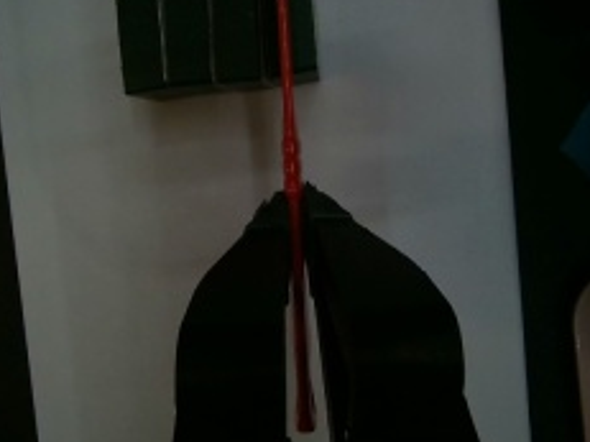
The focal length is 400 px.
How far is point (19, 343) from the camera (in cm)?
24.2
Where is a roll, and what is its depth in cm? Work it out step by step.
Position in the image: (203, 29)
Edge pixels: (159, 29), (208, 27)
Size in pixels = sqrt((208 - 159)^2 + (29 - 27)^2) = 49 px
Actual size: about 2.2 cm
Distance from the camera = focal length * actual size / size in pixels = 400 * 2.2 / 49 = 18.0 cm
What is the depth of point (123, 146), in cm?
22.5
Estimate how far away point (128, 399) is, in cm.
23.3
